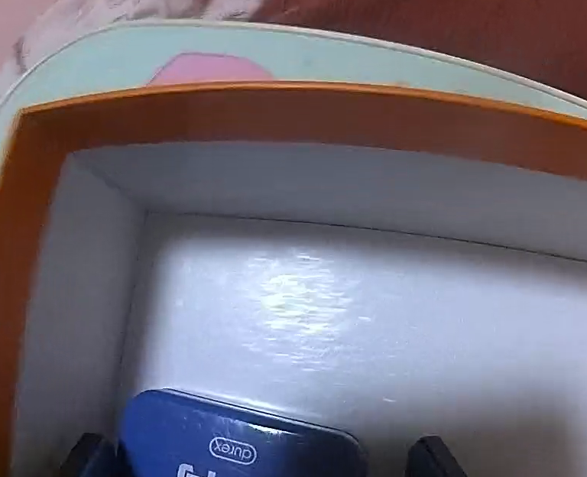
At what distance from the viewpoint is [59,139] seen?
0.344 ft

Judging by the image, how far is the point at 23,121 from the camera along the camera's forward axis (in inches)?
3.75

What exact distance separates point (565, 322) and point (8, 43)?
406mm

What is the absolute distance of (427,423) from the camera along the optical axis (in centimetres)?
11.7

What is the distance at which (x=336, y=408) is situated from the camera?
123mm

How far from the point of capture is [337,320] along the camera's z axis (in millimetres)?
130

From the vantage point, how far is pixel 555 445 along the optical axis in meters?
0.107

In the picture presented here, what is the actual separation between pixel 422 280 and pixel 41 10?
34.5 centimetres

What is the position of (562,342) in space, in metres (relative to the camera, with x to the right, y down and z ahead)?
(0.077, 0.026, 0.115)

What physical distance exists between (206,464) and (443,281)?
80 mm

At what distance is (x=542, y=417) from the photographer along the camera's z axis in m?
0.111

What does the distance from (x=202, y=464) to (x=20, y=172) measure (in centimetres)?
8.1

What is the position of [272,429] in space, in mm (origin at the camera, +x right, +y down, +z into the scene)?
(-4, 42, 99)

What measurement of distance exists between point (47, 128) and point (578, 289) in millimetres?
148

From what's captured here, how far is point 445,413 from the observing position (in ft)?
0.385

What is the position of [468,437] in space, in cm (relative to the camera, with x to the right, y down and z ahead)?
(4.9, 5.2, 11.4)

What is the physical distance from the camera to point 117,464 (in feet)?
0.334
